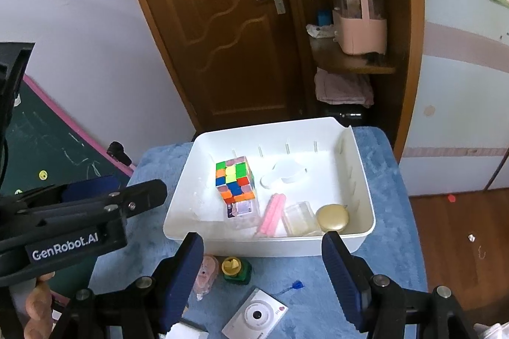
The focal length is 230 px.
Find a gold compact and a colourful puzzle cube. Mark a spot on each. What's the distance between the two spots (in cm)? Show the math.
Gold compact: pixel (332, 217), depth: about 35.2 cm
Colourful puzzle cube: pixel (235, 183), depth: about 36.1 cm
Gap in the image plane: about 16.5 cm
Depth gap = 36.1 - 35.2 = 0.9 cm
Total distance = sqrt(gap in the image plane^2 + depth gap^2) = sqrt(16.5^2 + 0.9^2) = 16.5 cm
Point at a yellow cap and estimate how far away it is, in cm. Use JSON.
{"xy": [236, 270], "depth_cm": 30.7}
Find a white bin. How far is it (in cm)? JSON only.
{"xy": [182, 211], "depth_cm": 38.2}
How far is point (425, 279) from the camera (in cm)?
25.7
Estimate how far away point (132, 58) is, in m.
0.97
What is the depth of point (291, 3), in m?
0.91
